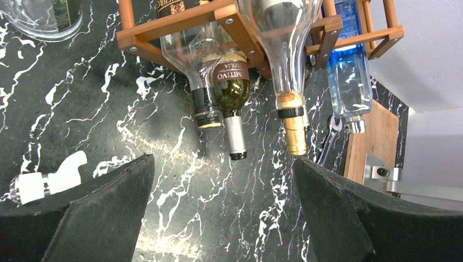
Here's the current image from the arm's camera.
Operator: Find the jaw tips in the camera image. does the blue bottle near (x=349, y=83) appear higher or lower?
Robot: In the camera image, the blue bottle near (x=349, y=83) appears higher than the jaw tips.
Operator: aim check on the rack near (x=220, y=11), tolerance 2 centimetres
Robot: no
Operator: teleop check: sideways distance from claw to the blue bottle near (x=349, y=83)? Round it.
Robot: 22 centimetres to the right.
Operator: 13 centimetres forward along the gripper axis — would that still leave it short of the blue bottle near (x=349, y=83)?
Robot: yes
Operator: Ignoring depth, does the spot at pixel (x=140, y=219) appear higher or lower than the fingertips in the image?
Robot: The spot at pixel (x=140, y=219) is lower in the image.
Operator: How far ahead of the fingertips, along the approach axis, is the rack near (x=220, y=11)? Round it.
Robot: About 14 centimetres, forward only.
